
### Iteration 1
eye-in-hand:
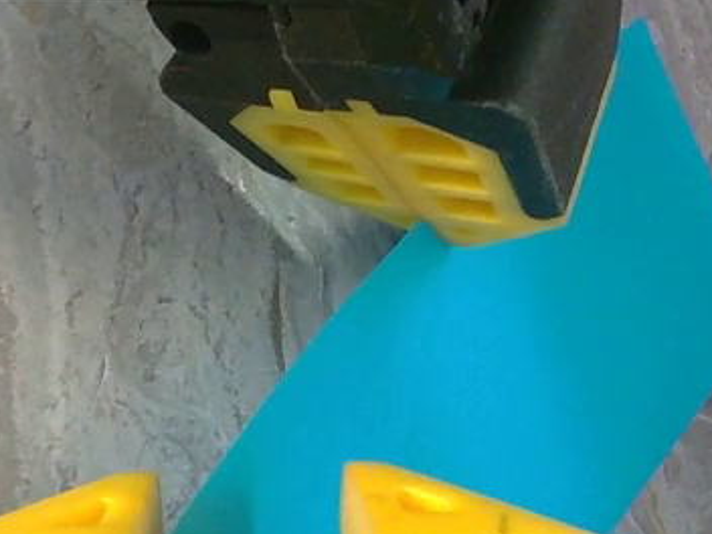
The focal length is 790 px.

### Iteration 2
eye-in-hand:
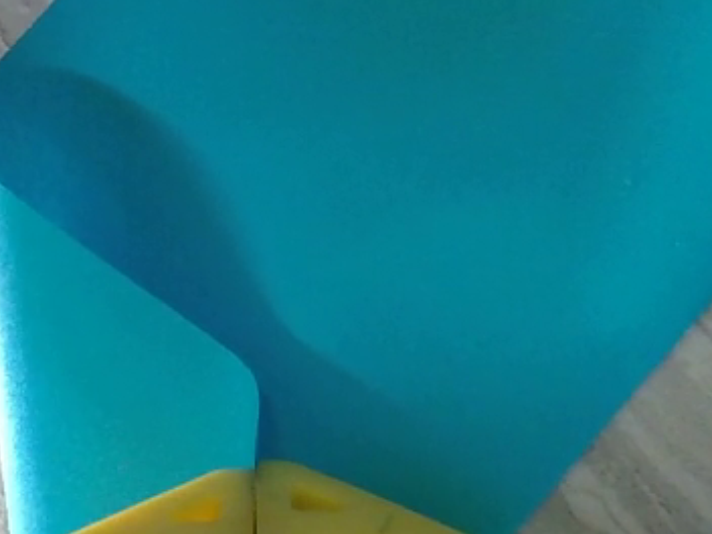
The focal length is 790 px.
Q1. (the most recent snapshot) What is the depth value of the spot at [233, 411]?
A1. Around 106mm.

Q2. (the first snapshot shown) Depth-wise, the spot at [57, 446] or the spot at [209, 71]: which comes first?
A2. The spot at [209, 71].

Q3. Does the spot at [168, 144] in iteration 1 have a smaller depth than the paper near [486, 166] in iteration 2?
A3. No.

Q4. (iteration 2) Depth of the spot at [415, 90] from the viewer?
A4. Around 96mm.

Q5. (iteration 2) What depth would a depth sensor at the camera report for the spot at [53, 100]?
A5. Around 117mm.

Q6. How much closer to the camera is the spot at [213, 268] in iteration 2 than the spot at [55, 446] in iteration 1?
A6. 30mm.

